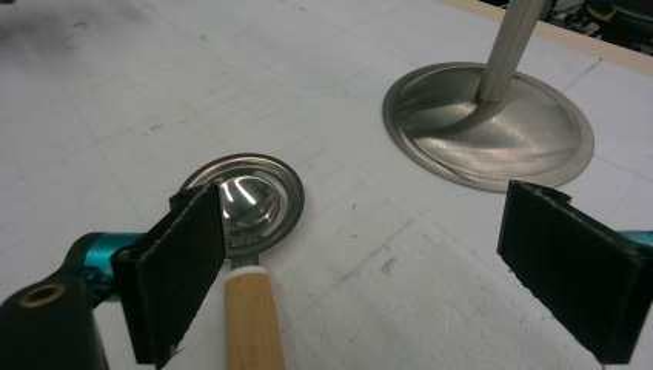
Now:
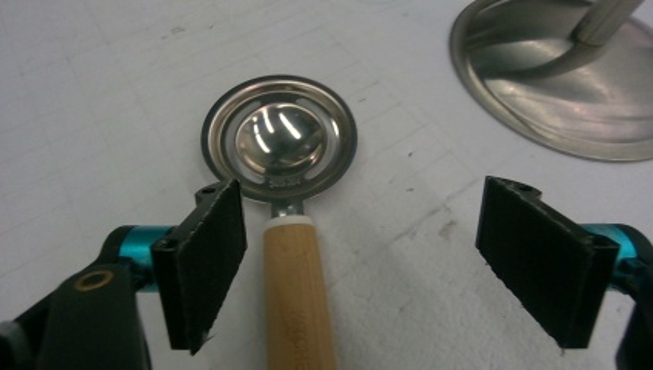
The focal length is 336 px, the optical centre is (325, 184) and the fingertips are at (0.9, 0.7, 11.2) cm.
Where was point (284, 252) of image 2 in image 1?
[240, 297]
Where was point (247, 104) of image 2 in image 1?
[211, 180]
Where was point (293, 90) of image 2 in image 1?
[249, 164]
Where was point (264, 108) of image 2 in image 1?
[225, 182]
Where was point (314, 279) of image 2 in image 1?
[267, 319]
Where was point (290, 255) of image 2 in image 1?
[245, 300]
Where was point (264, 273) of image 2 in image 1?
[224, 318]
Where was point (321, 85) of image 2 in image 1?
[272, 158]
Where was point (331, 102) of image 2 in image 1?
[282, 170]
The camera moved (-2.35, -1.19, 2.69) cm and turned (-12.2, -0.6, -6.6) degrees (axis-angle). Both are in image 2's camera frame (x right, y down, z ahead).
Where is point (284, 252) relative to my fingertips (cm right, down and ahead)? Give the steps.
In image 1: (240, 297)
Lens distortion: small
Corrected for the turn = (240, 297) rotated by (12.2, 0.6, 6.6) degrees = (239, 212)
Shift in x = 239 − 284 = -45 px
Pixels from centre = 239 − 325 = -86 px
Depth = (focal length × move right − pixels from centre × move ahead) ÷ shift = (336 × (-2.35) − (-86) × 2.69) ÷ (-45) = (-789.6 − (-231.34)) ÷ (-45) = -558.26 ÷ (-45) = 12.4 cm
Right of the camera = (x − centre x) × depth ÷ focal length = (284 − 325) × 12.4 ÷ 336 = -1.5 cm
Down from the camera = (y − centre y) × depth ÷ focal length = (252 − 184) × 12.4 ÷ 336 = 2.5 cm
From the fingertips = (right, down, depth) − fingertips = (-1.5, 2.5, 12.4) − (0.9, 0.7, 11.2) = (-2.4, 1.8, 1.2) cm
Between the fingers? no
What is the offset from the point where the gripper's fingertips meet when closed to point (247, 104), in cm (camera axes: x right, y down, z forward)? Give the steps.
In image 1: (211, 180)
Lens distortion: small
Corrected for the turn = (211, 180) rotated by (12.2, 0.6, 6.6) degrees = (217, 94)
Shift in x = 217 − 247 = -30 px
Pixels from centre = 217 − 325 = -108 px
Depth = (focal length × move right − pixels from centre × move ahead) ÷ shift = (336 × (-2.35) − (-108) × 2.69) ÷ (-30) = (-789.6 − (-290.52)) ÷ (-30) = -499.08 ÷ (-30) = 16.6 cm
Right of the camera = (x − centre x) × depth ÷ focal length = (247 − 325) × 16.6 ÷ 336 = -3.9 cm
Down from the camera = (y − centre y) × depth ÷ focal length = (104 − 184) × 16.6 ÷ 336 = -4.0 cm
From the fingertips = (right, down, depth) − fingertips = (-3.9, -4.0, 16.6) − (0.9, 0.7, 11.2) = (-4.8, -4.7, 5.4) cm
Between the fingers? no
